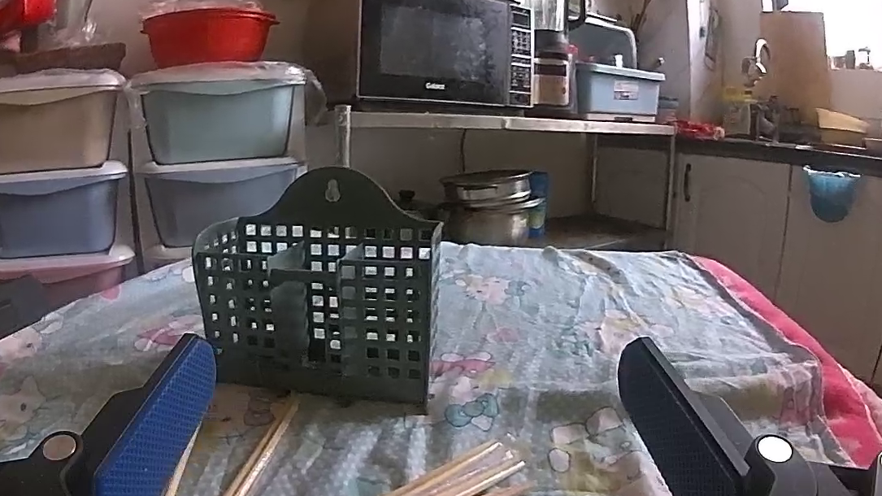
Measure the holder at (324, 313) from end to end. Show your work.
Physical size ~ 17.2 cm
Edges: (301, 392), (329, 166)
Size in pixels = sqrt((329 - 301)**2 + (392 - 166)**2) = 228 px
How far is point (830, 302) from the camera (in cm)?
103.7
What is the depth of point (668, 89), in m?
1.733
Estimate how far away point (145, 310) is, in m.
0.469
